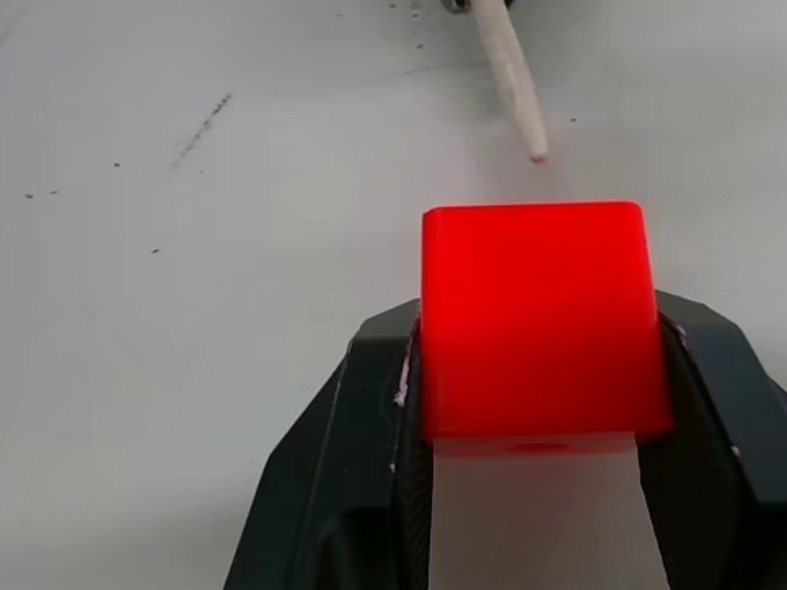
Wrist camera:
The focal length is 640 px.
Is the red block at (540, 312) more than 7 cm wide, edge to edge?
no
